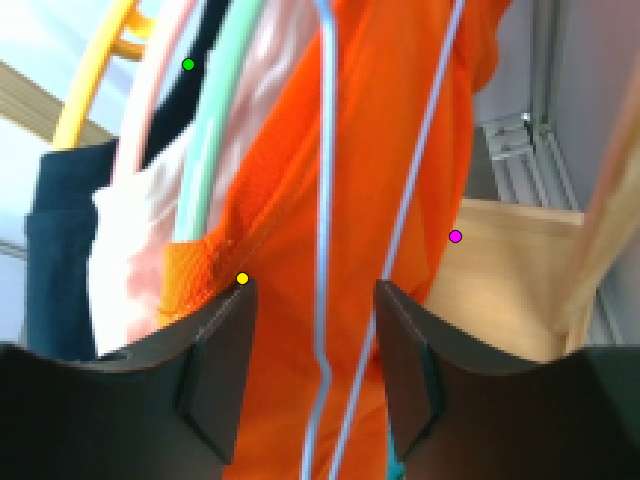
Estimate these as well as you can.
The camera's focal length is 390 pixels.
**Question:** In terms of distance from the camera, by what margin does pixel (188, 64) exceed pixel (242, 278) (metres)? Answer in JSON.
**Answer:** {"answer_m": 0.050}

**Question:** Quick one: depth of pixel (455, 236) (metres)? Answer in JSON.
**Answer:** {"answer_m": 0.567}

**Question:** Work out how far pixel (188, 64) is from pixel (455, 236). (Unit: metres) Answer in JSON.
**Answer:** {"answer_m": 0.466}

